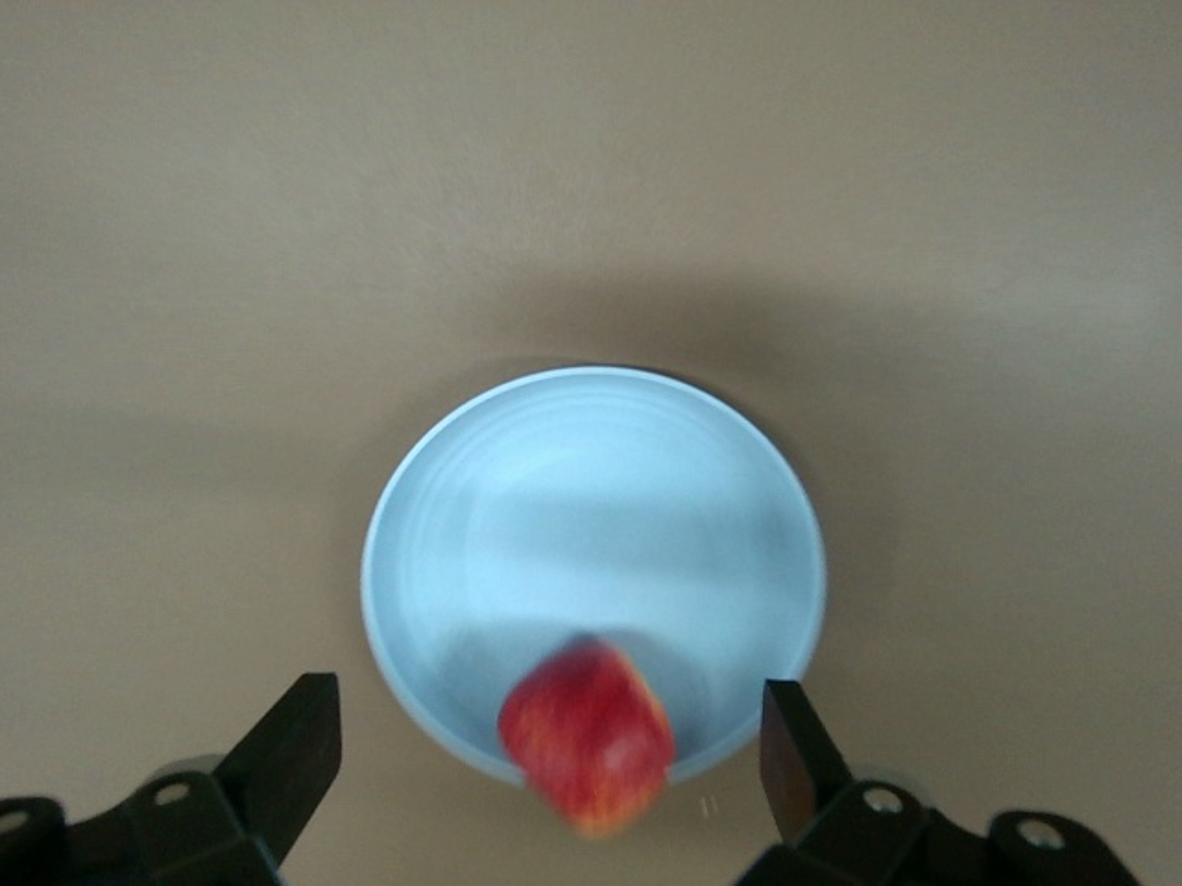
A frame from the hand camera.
Measured side to side, is the apple larger than 4 inches?
No
What distance is the plate from the camera at?
It's roughly 12.6 inches from the lens.
Can you measure the plate at [604, 502] to the apple at [584, 730]?
~3.8 inches
distance camera the apple
Roughly 11.0 inches from the viewpoint.
